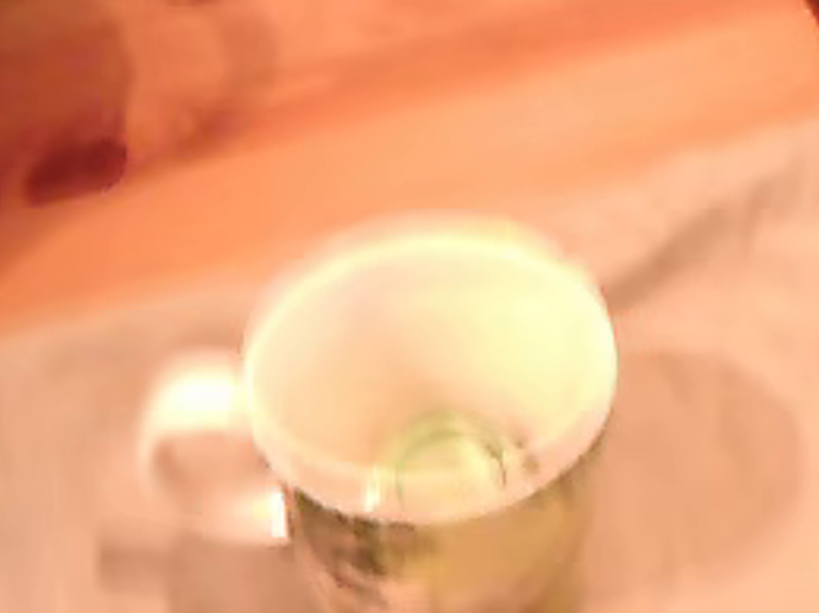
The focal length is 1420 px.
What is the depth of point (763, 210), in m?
0.44
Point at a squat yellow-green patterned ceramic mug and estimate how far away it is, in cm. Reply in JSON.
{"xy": [418, 390], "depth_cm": 35.9}
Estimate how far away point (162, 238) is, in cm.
45.6
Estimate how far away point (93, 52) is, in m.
0.52
